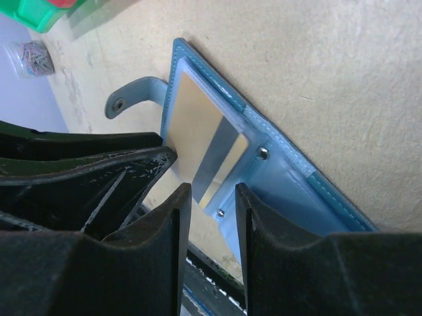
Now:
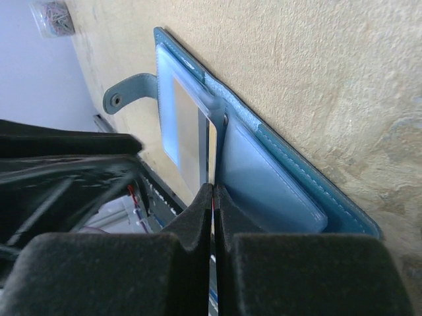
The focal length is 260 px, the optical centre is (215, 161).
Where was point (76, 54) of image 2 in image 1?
[53, 92]
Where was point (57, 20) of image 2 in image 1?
[36, 60]
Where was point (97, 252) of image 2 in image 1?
on the gripper
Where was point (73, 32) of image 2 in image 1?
[53, 72]
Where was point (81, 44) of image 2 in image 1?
[63, 84]
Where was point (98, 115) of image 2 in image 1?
hidden
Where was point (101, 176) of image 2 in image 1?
moved
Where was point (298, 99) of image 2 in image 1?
[398, 186]
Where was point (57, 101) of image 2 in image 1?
hidden
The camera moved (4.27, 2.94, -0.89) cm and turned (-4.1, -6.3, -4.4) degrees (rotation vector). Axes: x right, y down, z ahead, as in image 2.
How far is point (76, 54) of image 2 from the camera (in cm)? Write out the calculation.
Same point in image 1: (53, 92)
Lens distortion: small
Corrected for the turn = (53, 92) rotated by (4.1, 6.3, 4.4) degrees = (93, 66)
Disparity in x = 93 − 76 = 17 px
Pixels from centre = 93 − 215 = -122 px
Depth = (focal length × move right − pixels from centre × move ahead) ÷ disparity = (260 × 4.27 − (-122) × (-0.89)) ÷ 17 = (1110.2 − 108.58) ÷ 17 = 1001.62 ÷ 17 = 58.9 cm
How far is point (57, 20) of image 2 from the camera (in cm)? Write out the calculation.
Same point in image 1: (36, 60)
Lens distortion: small
Corrected for the turn = (36, 60) rotated by (4.1, 6.3, 4.4) degrees = (79, 33)
Disparity in x = 79 − 57 = 22 px
Pixels from centre = 79 − 215 = -136 px
Depth = (focal length × move right − pixels from centre × move ahead) ÷ disparity = (260 × 4.27 − (-136) × (-0.89)) ÷ 22 = (1110.2 − 121.04) ÷ 22 = 989.16 ÷ 22 = 45.0 cm
